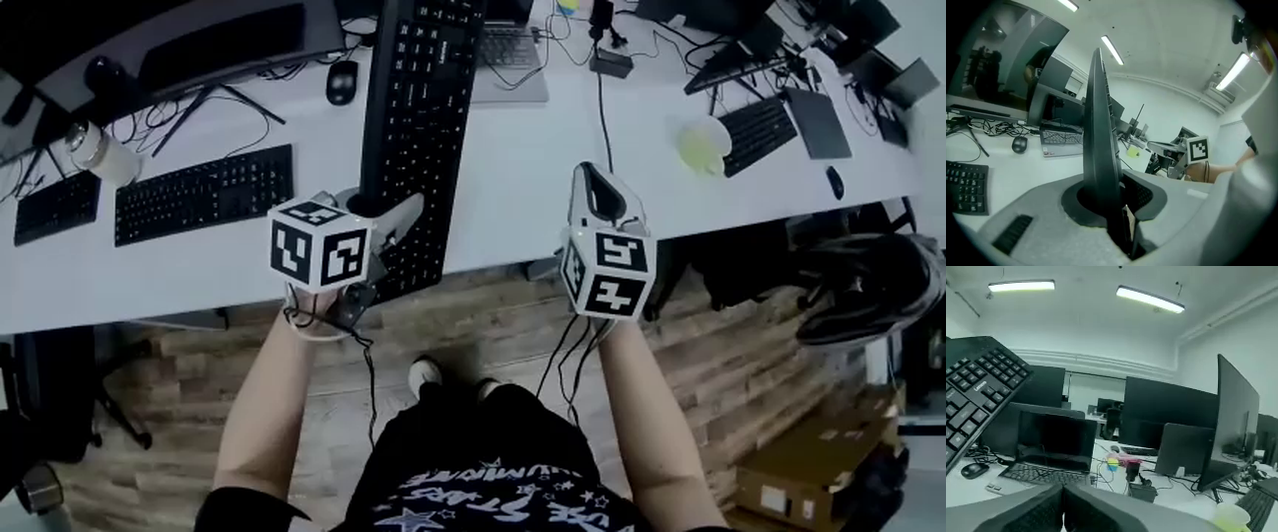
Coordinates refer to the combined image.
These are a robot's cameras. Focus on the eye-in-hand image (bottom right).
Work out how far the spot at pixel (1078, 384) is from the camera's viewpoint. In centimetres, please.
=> 375.5cm
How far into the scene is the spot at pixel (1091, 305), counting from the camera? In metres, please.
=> 3.274m
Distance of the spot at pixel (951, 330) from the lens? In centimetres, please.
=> 186.9cm
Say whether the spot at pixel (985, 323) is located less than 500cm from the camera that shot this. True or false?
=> true
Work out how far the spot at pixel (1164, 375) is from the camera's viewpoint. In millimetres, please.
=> 3986mm
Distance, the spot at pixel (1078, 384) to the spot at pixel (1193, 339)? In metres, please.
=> 3.083m
